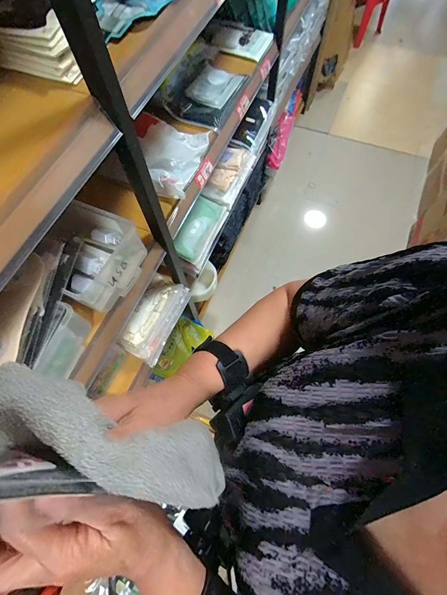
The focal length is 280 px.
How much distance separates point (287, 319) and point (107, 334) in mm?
638

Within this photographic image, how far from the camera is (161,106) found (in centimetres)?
88.4

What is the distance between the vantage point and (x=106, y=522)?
0.194 meters

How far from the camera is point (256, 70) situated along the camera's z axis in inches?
40.17

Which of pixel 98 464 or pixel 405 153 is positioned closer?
pixel 98 464

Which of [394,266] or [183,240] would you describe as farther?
[183,240]

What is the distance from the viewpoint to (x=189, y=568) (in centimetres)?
23.2

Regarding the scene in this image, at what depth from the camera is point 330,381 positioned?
22.1 cm

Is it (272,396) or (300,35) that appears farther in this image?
(300,35)

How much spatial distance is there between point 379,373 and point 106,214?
581 millimetres

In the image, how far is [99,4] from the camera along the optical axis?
468 millimetres

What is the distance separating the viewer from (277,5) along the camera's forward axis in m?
1.038

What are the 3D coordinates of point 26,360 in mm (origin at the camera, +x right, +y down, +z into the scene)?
(-309, 99, 444)

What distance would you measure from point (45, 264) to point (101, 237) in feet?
0.562

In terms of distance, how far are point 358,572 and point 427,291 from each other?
181 millimetres

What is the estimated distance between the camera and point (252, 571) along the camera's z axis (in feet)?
0.705

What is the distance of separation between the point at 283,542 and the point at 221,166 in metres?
1.134

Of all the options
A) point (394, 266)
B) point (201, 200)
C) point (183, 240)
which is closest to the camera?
point (394, 266)

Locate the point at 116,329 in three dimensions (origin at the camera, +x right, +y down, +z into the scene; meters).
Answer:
(-0.318, 0.096, 0.837)

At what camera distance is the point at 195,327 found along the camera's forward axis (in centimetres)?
132.5

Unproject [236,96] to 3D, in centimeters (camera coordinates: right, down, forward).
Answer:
(4.3, -65.1, 91.2)

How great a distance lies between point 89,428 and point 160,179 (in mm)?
691

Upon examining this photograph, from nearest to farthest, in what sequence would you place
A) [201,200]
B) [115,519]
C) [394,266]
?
[115,519] < [394,266] < [201,200]
